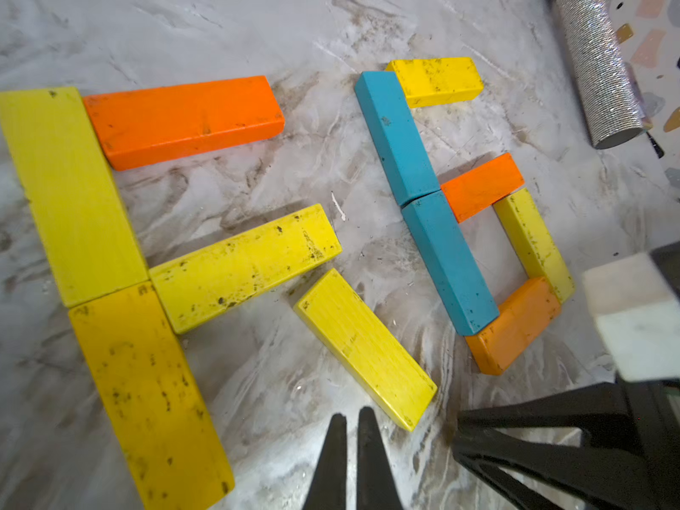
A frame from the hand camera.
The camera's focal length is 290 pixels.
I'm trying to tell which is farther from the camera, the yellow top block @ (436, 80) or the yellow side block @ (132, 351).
The yellow top block sits farther back.
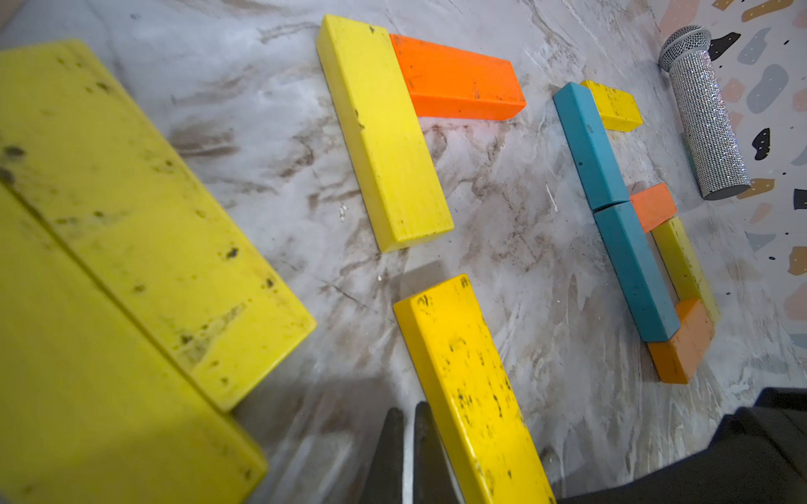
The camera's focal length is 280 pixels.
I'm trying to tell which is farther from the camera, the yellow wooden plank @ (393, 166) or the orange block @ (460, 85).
The orange block sits farther back.
